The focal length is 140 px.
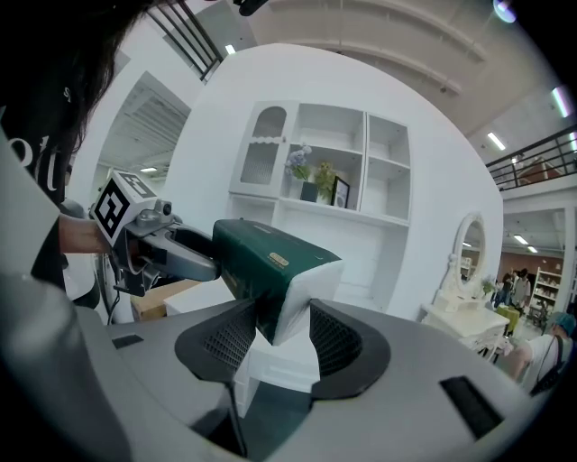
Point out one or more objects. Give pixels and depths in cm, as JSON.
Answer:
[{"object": "pack", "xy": [270, 262], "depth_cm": 10.1}]

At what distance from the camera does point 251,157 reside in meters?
0.70

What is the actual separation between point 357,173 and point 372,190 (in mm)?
247

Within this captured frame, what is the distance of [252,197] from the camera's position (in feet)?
2.30

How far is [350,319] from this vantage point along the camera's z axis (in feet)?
0.22

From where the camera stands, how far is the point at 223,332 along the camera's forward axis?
0.06 meters

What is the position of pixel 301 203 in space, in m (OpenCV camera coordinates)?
(0.066, -0.130, 0.669)

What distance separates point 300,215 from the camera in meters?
0.91

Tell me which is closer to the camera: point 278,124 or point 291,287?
point 291,287

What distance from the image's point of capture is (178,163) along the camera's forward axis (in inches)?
44.89

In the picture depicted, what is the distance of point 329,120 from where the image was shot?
750mm

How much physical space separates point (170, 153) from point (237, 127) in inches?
85.70

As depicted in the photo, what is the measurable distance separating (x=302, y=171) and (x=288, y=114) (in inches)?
15.34

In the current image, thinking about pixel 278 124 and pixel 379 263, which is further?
pixel 379 263

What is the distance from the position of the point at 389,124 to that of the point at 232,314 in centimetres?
109.6

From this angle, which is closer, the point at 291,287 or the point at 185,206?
the point at 291,287

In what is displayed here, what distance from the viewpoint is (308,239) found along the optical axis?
89.5 centimetres

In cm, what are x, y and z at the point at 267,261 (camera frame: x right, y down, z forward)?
(-1.6, 2.4, 10.1)
